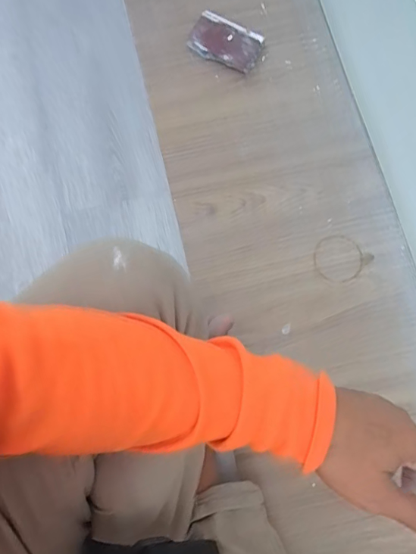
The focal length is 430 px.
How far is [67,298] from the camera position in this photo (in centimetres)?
32.2

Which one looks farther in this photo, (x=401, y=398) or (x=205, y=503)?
(x=401, y=398)

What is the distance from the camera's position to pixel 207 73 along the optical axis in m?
0.626

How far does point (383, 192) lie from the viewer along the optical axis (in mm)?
581

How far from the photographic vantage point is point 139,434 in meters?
0.291

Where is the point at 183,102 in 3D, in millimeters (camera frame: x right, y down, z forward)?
(-35, -253, 623)

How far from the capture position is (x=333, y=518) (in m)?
0.507

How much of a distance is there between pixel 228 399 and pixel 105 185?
420 mm

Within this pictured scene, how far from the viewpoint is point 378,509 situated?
29.8cm

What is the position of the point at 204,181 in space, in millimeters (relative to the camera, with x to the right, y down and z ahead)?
(-5, -133, 597)

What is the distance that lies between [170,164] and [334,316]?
0.307 metres

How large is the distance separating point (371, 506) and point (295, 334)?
267 millimetres

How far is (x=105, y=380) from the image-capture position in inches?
10.71

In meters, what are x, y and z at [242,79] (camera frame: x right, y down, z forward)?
(0.050, -0.287, 0.626)

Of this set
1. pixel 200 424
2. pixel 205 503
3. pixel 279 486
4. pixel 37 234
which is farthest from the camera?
pixel 37 234

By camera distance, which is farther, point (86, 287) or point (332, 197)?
point (332, 197)

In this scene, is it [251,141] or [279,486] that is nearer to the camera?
[279,486]

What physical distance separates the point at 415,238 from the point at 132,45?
0.506 meters

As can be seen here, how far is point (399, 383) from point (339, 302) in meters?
0.123

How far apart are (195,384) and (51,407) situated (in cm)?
9.2

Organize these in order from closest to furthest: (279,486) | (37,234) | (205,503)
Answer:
(205,503), (279,486), (37,234)

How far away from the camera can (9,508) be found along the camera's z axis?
1.124ft

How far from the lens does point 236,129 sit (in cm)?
60.6
